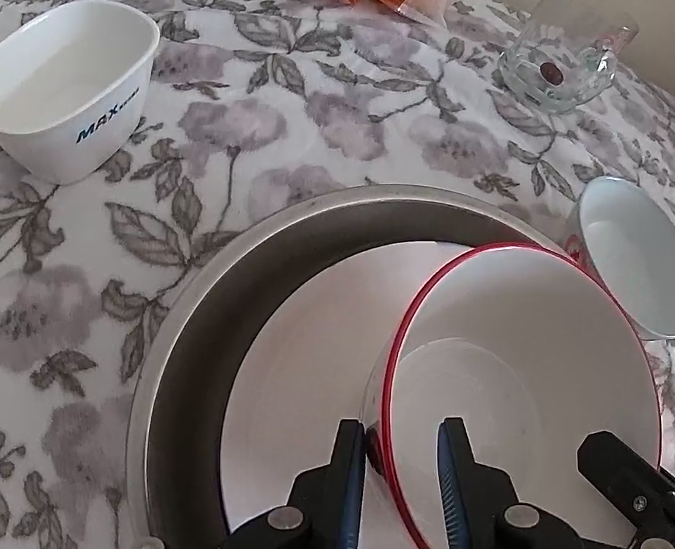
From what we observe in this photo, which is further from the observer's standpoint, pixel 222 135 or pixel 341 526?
pixel 222 135

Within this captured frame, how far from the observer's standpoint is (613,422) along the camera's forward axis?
141 mm

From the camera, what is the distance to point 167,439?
13.2 cm

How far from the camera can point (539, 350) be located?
164mm

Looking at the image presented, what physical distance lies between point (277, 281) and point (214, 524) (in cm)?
8.7

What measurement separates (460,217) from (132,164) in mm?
186

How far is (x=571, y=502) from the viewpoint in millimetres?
138

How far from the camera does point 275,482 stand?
13.6cm

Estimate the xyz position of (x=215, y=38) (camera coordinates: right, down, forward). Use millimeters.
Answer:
(-93, -173, 291)

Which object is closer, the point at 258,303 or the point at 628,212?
the point at 258,303

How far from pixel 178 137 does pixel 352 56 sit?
0.147 m

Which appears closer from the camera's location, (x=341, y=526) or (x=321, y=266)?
(x=341, y=526)

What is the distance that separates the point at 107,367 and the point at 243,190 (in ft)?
0.393

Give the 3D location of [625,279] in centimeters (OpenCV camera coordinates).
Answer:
(19.3, 0.0, 26.0)

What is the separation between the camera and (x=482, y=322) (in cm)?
16.5

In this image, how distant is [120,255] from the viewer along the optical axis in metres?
0.217

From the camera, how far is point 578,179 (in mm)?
319

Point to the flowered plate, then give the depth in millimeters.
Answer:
[303,400], 150 millimeters
